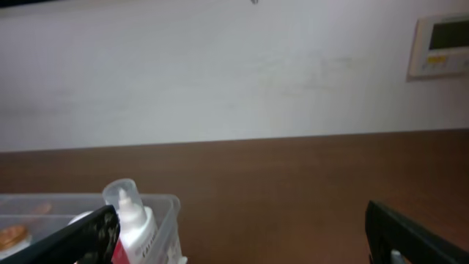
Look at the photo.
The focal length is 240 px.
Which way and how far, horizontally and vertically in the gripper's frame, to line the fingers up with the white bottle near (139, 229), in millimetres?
93 millimetres left; 116 millimetres down.
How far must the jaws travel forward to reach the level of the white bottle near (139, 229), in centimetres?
10.1 centimetres.
